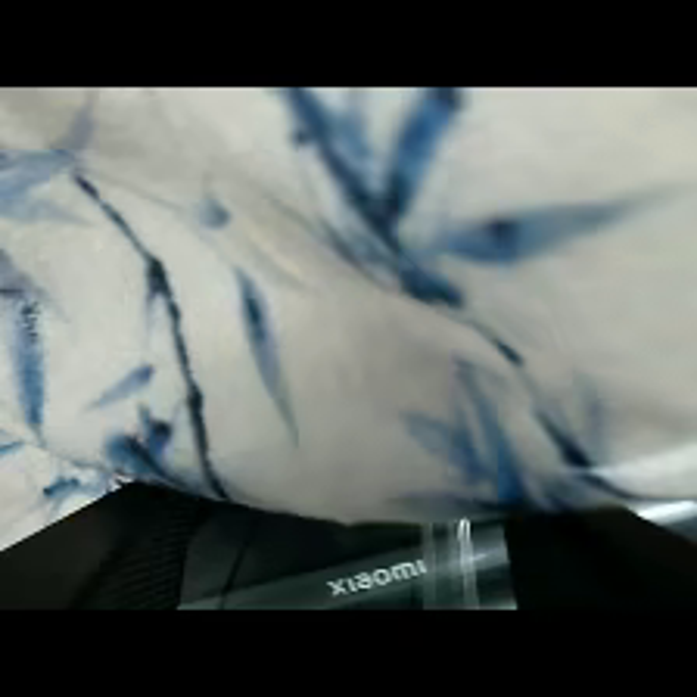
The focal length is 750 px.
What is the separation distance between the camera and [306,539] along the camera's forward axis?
0.649 ft

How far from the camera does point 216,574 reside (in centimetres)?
20.3

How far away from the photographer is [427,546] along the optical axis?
0.194 m

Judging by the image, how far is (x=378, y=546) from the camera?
0.645ft

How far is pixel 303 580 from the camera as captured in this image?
20.1 cm

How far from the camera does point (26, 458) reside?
197mm

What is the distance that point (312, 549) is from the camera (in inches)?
7.82

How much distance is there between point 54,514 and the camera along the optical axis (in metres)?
0.201

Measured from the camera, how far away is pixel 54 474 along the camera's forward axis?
19.8 centimetres

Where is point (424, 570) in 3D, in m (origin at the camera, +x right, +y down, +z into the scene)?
(0.026, 0.055, 0.197)

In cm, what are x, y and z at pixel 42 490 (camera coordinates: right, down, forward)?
(-7.6, 3.5, 19.9)

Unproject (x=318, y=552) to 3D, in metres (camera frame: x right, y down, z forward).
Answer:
(-0.002, 0.051, 0.199)
